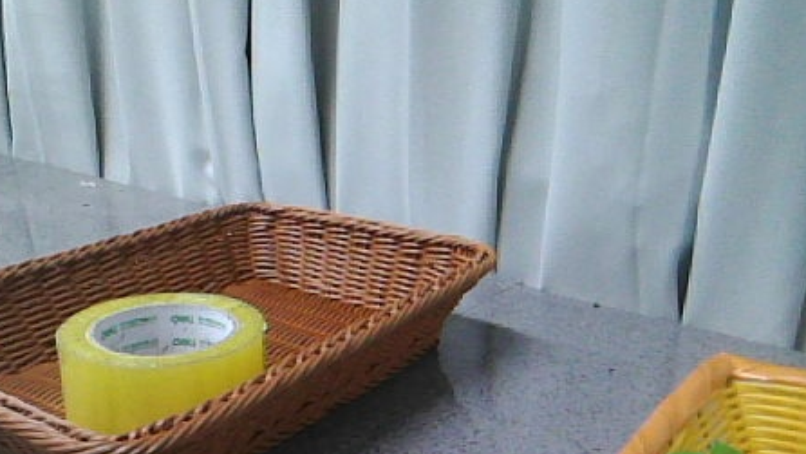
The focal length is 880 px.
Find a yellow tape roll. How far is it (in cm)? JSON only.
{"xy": [156, 337], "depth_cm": 51.2}
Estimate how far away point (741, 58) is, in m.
0.566
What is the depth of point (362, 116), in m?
0.779
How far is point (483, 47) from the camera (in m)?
0.693
